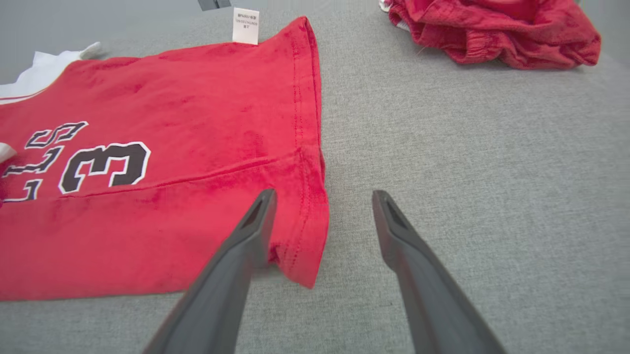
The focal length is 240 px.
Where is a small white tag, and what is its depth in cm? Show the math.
Pixel: (246, 16)
Opposite edges: (233, 25), (258, 26)
Apparent size = sqrt((258 - 233)^2 + (26 - 25)^2) = 25 px
True size ≈ 2.5 cm
Depth = focal length * true size / apparent size = 240 * 2.5 / 25 = 24.0 cm
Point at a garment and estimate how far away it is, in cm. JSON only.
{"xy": [156, 138], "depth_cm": 20.5}
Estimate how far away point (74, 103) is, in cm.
24.0
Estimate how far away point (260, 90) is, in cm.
22.0
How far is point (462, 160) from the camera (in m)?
0.17
